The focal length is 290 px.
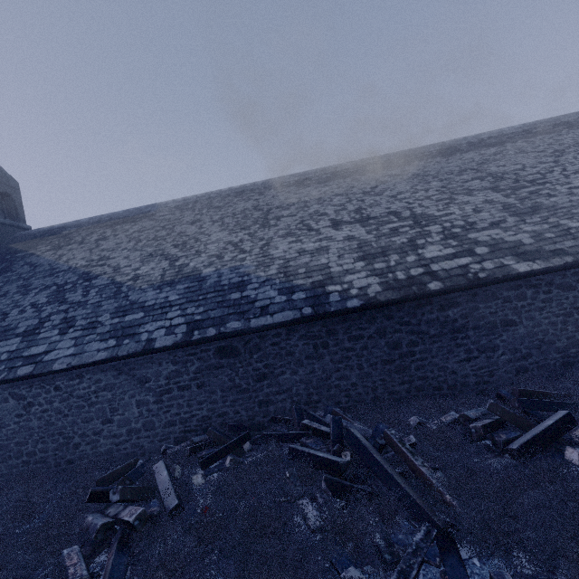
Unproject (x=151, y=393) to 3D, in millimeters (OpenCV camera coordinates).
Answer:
(-3518, 2665, 7383)

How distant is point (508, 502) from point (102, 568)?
5567 mm

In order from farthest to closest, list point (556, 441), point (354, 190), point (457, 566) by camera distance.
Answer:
point (354, 190), point (556, 441), point (457, 566)

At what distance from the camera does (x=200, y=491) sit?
521cm

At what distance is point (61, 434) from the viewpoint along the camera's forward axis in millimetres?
7441

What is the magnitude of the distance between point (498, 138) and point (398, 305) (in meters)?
11.7

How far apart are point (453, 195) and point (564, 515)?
9.46m

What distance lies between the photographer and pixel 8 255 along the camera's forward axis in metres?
12.5

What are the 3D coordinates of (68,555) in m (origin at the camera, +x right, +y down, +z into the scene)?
(-3.19, 3.83, 4.18)

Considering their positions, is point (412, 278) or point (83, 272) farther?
point (83, 272)

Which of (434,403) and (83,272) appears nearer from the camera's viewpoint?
(434,403)

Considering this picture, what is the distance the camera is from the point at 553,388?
633 cm

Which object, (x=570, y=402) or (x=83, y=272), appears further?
(x=83, y=272)

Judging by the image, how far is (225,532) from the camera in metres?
4.12

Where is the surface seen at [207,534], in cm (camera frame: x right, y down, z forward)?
(-124, 369, 437)

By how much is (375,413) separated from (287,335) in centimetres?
268

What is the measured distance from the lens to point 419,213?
9.66 m

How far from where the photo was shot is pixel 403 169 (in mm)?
12750

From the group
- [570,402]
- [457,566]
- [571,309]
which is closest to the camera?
[457,566]

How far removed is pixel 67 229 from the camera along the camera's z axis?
44.6 ft

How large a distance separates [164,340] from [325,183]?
956cm

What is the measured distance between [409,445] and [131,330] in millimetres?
7123

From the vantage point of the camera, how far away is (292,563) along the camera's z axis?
3.54 m
